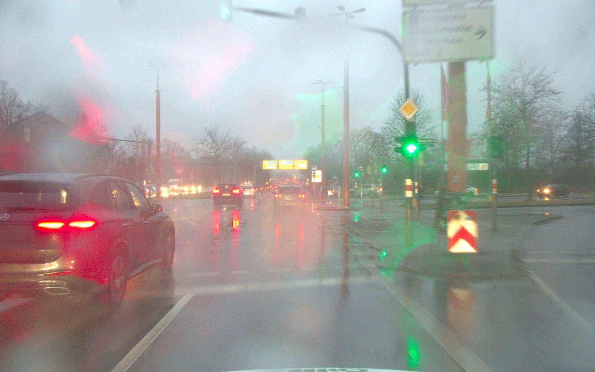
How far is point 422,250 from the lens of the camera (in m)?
9.47

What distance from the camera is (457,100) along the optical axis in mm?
11322

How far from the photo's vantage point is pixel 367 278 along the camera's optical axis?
29.3 feet

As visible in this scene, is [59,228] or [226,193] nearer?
[59,228]

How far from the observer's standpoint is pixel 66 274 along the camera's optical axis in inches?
186

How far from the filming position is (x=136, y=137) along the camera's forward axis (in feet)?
144

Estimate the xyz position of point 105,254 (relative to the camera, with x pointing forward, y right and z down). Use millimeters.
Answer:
(5678, -2237, 776)

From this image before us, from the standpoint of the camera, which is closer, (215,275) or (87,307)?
(87,307)

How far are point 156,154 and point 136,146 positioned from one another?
5.95 ft

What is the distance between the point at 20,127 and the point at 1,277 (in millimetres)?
1338

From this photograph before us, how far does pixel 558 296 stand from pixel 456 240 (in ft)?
6.35

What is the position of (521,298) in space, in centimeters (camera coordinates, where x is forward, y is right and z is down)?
(898, 393, 197)

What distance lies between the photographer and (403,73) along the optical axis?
12956 mm

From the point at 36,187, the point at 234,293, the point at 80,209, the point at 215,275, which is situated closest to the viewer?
the point at 36,187

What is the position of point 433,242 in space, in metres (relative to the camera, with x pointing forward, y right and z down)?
(9.49, 2.49, 1.08)

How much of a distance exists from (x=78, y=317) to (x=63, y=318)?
0.16 meters

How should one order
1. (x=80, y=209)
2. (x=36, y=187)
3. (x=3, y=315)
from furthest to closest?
(x=80, y=209)
(x=36, y=187)
(x=3, y=315)

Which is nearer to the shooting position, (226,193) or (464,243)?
(464,243)

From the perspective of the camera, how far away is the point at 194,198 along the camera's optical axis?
51.0m

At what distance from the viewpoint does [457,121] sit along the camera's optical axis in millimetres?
11344

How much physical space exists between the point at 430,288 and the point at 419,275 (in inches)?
12.1

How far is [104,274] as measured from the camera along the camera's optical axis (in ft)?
17.0

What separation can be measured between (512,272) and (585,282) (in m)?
1.16
